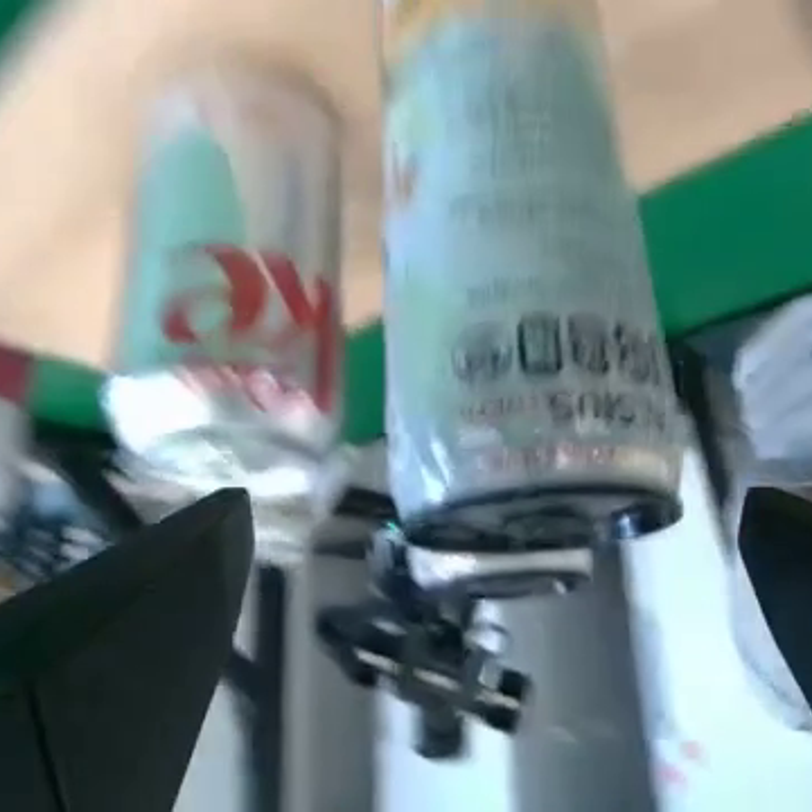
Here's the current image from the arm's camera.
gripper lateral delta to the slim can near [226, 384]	left 6.6 centimeters
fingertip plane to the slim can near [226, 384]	7.9 centimeters
